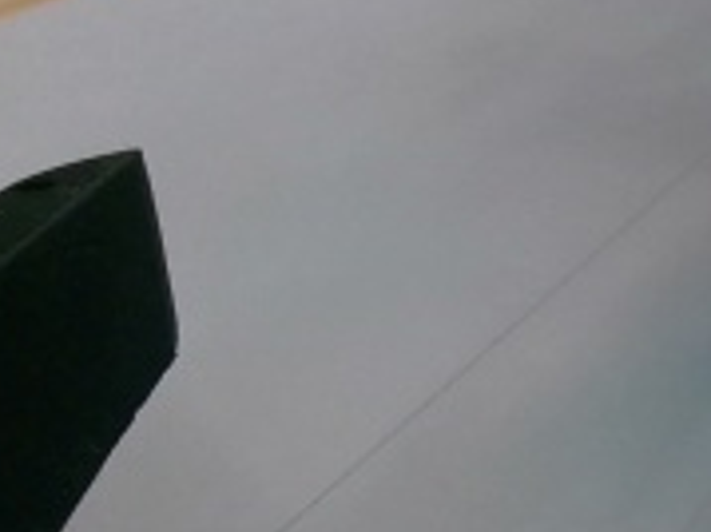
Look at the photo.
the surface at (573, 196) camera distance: 14.2 inches.
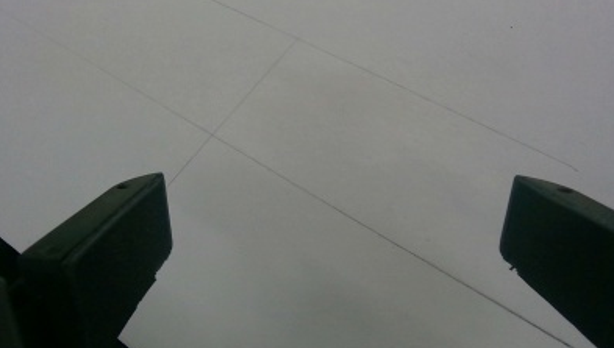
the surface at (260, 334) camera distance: 6.2 inches.
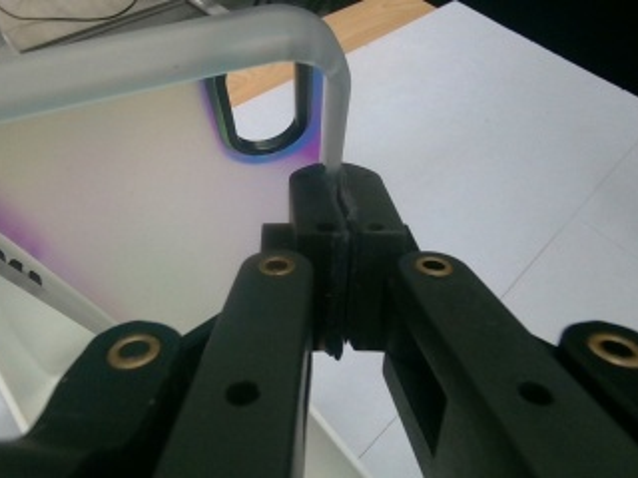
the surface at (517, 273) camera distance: 14.0 inches.
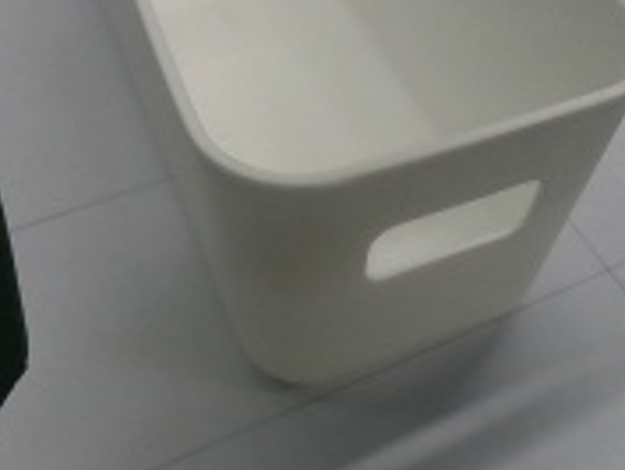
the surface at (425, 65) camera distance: 10.2 inches.
